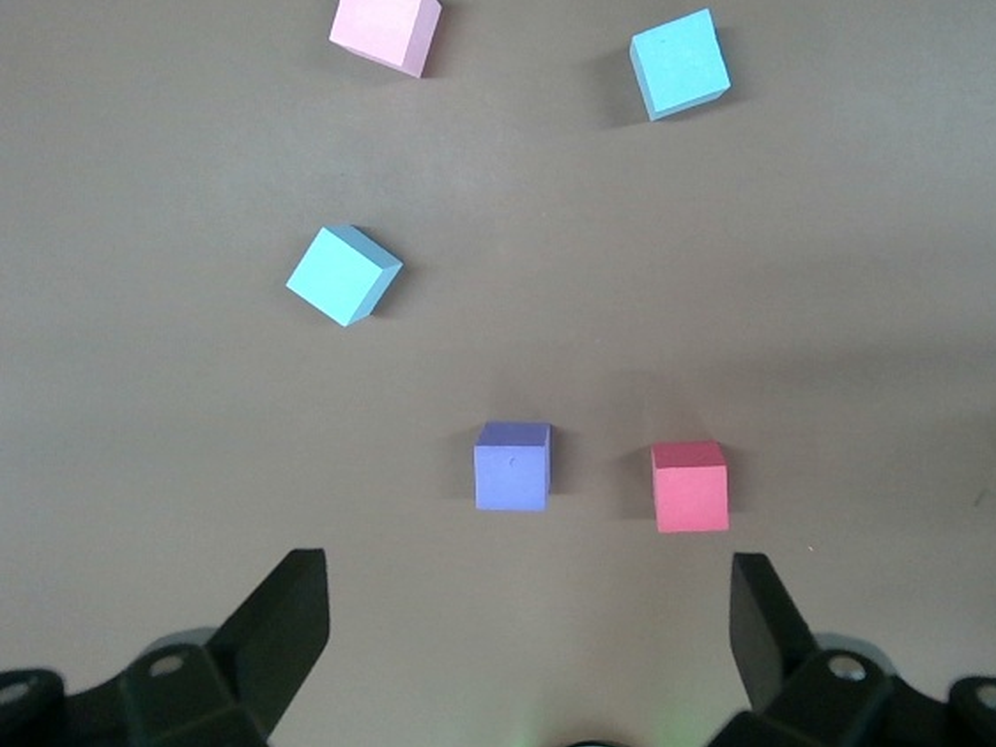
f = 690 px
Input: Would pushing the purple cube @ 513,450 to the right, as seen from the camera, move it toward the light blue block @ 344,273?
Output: No.
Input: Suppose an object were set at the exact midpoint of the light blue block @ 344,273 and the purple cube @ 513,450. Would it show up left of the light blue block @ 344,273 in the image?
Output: No.
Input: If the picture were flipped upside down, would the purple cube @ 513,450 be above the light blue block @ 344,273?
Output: Yes.
